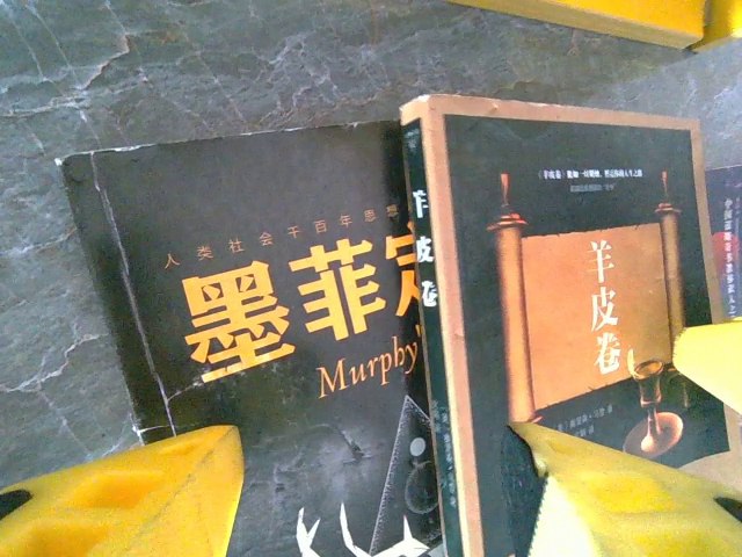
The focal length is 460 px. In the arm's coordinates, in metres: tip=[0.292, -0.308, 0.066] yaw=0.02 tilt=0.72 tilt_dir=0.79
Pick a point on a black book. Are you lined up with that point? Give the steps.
Black book: at (267, 324)
Where the gripper would land, going straight down: (300, 408)
Offset right in the picture ≈ -0.010 m
Offset up in the picture ≈ 0.023 m
Picture right, in the arm's axes = (cos(yaw), sin(yaw)) = (cos(0.02), sin(0.02)) = (1.000, 0.020)
Picture up, in the arm's axes = (-sin(yaw), cos(yaw)) = (-0.020, 1.000)
Move = offset right · picture right + offset up · picture up = -0.010 · (1.000, 0.020) + 0.023 · (-0.020, 1.000) = (-0.010, 0.023) m
Target = tip + move = (0.292, -0.308) + (-0.010, 0.023) = (0.282, -0.285) m
Distance to move = √((-0.010)² + 0.023²) = 0.025 m
Lined up (within 0.02 m)? 0.025 ≥ 0.02, so no
